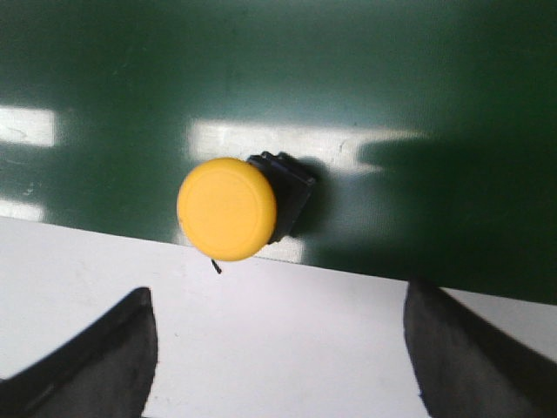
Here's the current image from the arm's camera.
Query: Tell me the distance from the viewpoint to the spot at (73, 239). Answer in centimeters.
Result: 36 centimeters.
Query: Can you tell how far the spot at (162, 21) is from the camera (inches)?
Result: 9 inches.
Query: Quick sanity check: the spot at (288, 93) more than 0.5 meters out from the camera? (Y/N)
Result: N.
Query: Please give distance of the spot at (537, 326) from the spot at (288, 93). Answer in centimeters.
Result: 20 centimeters.
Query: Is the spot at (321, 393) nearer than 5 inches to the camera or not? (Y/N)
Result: N.
